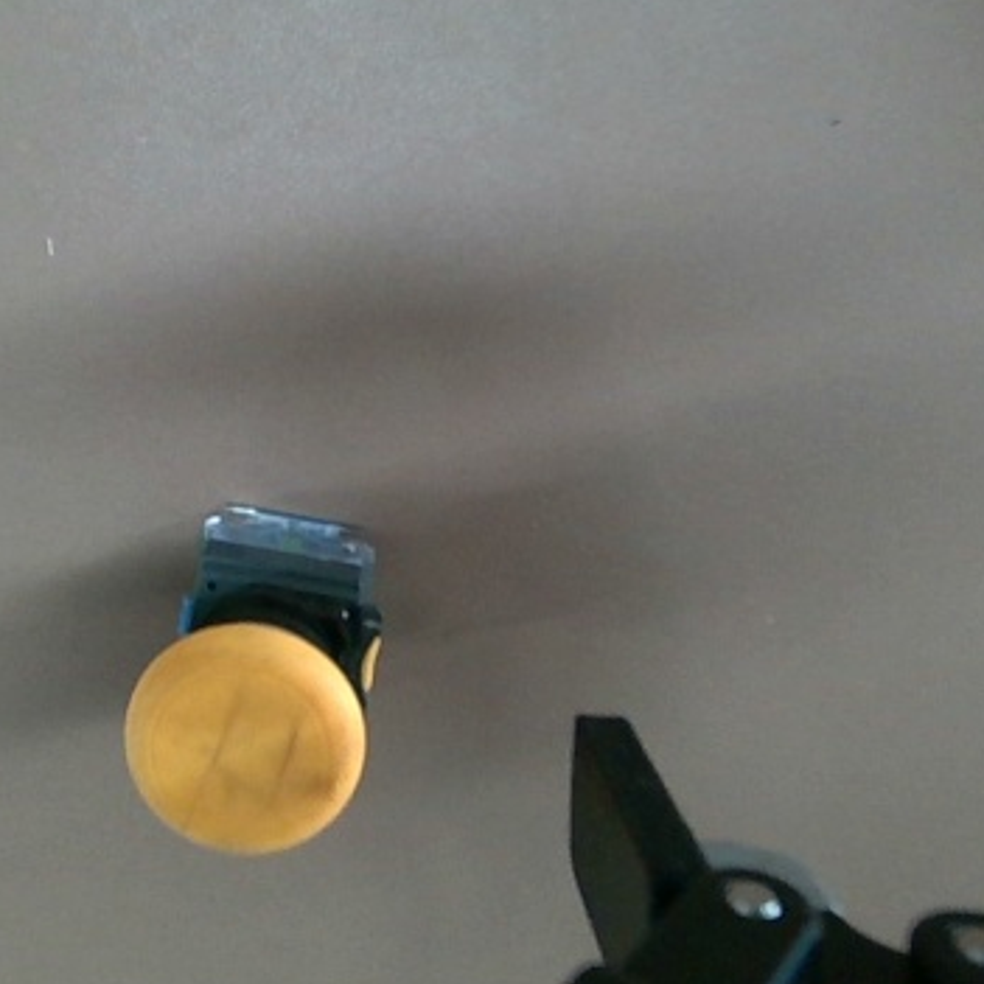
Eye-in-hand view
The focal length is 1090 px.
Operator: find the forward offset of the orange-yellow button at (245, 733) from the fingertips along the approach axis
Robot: Approx. 0.3 inches.
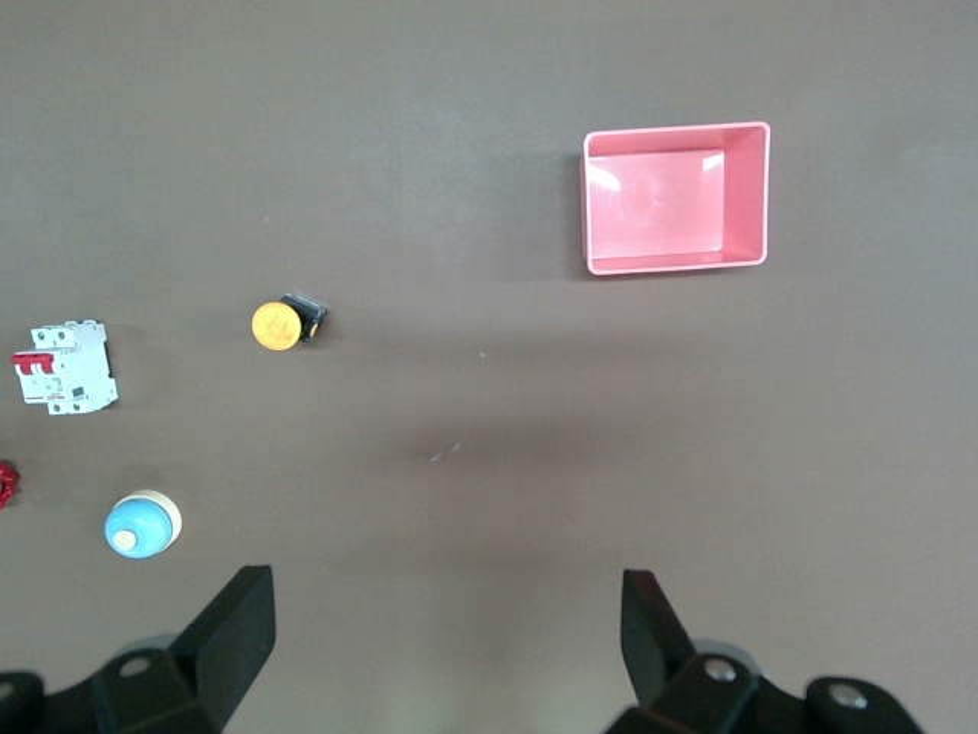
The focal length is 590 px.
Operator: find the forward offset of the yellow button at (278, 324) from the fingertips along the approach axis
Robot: Approx. 12.4 inches.
